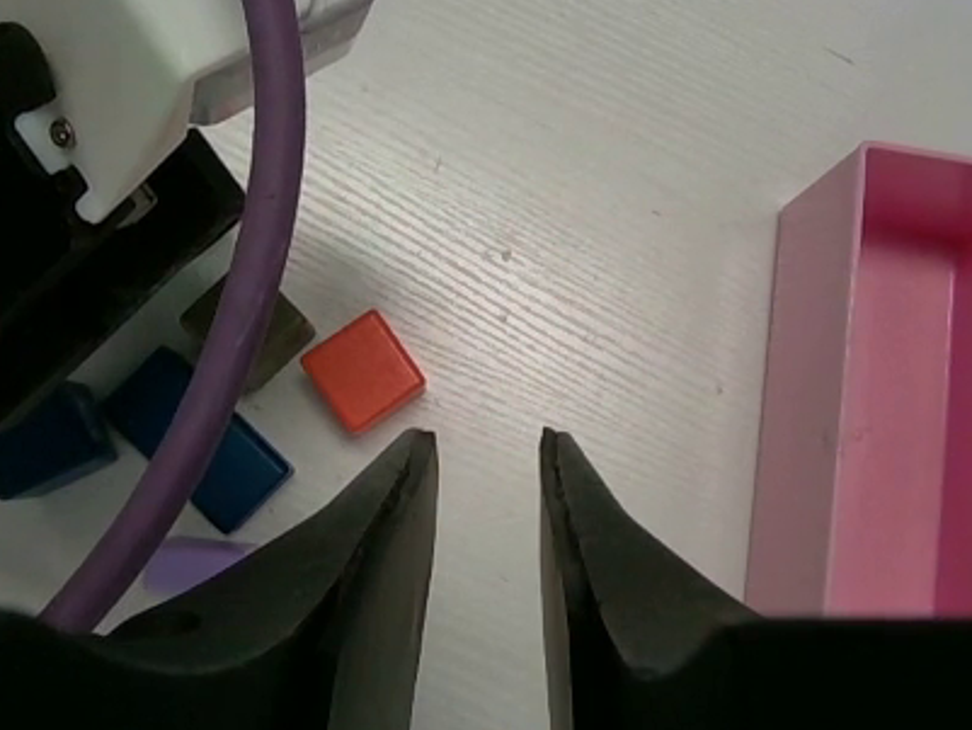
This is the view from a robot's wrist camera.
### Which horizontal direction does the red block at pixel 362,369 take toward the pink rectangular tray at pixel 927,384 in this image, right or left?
Right.

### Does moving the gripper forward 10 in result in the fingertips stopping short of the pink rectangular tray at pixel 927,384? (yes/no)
No.

